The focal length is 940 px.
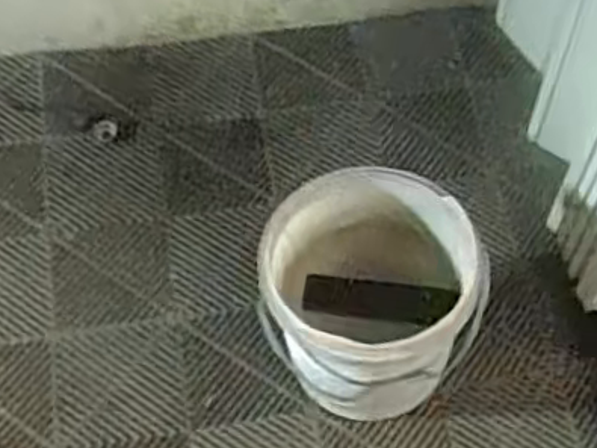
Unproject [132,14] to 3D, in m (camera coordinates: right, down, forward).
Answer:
(-0.300, -0.380, 1.771)

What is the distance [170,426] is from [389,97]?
772mm

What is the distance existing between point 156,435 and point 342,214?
0.46 meters

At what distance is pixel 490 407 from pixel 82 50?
980mm

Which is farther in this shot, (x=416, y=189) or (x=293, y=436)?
(x=293, y=436)

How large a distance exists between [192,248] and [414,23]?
61.5 centimetres

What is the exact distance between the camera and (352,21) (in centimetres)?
183.0

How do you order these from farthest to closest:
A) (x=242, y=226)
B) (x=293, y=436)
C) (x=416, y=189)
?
(x=242, y=226)
(x=293, y=436)
(x=416, y=189)

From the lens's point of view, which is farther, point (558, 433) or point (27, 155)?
point (27, 155)

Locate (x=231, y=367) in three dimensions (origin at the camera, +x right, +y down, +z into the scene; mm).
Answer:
(-108, 236, 1538)

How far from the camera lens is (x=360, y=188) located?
136.6 cm

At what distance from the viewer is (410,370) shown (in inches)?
49.75

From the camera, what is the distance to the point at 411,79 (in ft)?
6.05

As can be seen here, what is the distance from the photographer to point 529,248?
1.67 m

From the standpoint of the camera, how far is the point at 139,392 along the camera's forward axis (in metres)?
1.53

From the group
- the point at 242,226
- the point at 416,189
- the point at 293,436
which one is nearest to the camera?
the point at 416,189

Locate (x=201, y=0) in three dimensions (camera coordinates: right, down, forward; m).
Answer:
(-0.177, -0.413, 1.798)

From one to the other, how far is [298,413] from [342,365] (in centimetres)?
24.6

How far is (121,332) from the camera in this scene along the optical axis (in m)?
1.58

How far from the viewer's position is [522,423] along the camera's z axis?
57.96 inches

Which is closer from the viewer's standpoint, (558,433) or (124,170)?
(558,433)

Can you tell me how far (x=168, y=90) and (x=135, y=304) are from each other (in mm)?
425

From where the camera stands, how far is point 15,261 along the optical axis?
1.65 metres
